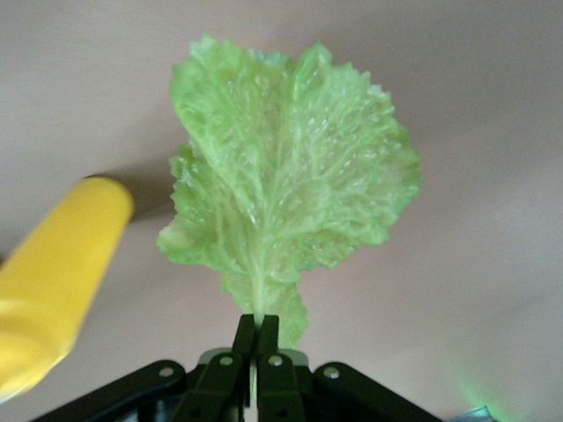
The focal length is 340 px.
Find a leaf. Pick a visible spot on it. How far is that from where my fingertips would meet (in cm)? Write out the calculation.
Where the fingertips would meet: pixel (261, 336), depth ≈ 16.4 cm
Leaf: pixel (286, 185), depth ≈ 12.6 cm
Forward = object depth - fingertip depth = 12.6 - 16.4 = -3.8 cm
Right of the fingertips ≈ 1.2 cm
Down from the fingertips ≈ -7.0 cm
Distance = √(forward² + right² + down²) = √((-3.8)² + 1.2² + (-7.0)²) = 8.1 cm
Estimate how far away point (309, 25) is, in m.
0.217
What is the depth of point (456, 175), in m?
0.291
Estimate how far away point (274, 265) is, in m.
0.141
